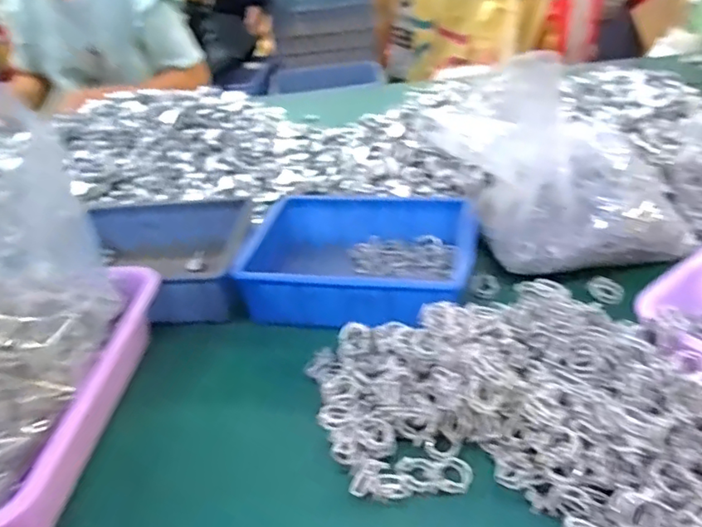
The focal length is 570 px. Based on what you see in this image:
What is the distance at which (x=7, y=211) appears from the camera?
865 millimetres

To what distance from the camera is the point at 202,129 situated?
918mm

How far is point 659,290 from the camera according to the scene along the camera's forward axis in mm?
493

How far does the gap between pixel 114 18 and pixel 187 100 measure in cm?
49.3

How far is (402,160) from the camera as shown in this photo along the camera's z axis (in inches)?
31.65

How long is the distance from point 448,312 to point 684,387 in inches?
7.36

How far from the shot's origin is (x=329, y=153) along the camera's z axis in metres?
0.935

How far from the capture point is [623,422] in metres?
0.397

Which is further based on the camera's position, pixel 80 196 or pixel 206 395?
pixel 80 196

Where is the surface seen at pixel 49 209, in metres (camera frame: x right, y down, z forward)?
(-0.470, -0.084, 0.894)

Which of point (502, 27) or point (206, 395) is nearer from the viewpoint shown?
point (206, 395)

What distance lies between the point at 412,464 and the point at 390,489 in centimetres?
3.1

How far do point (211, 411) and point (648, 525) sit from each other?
0.370 meters

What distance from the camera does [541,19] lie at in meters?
2.205

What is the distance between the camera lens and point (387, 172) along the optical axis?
80.2 centimetres

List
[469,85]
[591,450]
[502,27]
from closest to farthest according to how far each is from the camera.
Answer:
[591,450] → [469,85] → [502,27]

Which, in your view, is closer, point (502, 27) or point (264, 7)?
point (502, 27)

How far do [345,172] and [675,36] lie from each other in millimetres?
2033

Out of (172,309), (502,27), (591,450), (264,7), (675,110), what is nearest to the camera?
(591,450)

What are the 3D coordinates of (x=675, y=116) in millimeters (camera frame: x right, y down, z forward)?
(440, -199, 766)

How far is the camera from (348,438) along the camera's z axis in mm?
452

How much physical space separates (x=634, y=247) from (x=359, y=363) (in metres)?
0.324

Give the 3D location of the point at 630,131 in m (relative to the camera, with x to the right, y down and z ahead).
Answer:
(0.375, -0.177, 0.758)
